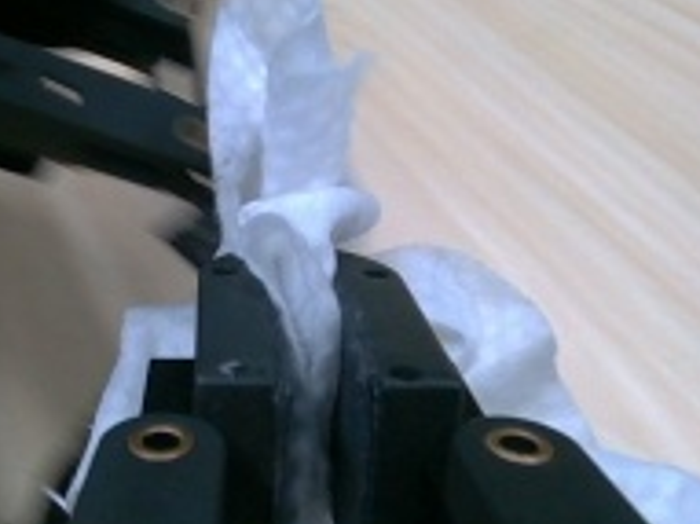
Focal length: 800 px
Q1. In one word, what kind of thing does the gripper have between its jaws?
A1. Wipe

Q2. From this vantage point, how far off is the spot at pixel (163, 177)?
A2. About 12.6 cm

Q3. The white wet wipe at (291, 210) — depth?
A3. About 9.4 cm

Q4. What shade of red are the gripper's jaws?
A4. The gripper's jaws are black, not red.

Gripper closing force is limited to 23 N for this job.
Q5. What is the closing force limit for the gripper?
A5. 23 N

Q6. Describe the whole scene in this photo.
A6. A black gripper is seen close up with a thin, crumpled white sheet pinched between its jaws. A pale wood-grain surface fills the right side of the background. Blurry dark mechanical parts show at the upper left.

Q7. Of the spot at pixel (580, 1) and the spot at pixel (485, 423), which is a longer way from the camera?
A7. The spot at pixel (580, 1)

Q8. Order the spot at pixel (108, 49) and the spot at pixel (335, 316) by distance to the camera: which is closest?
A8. The spot at pixel (335, 316)

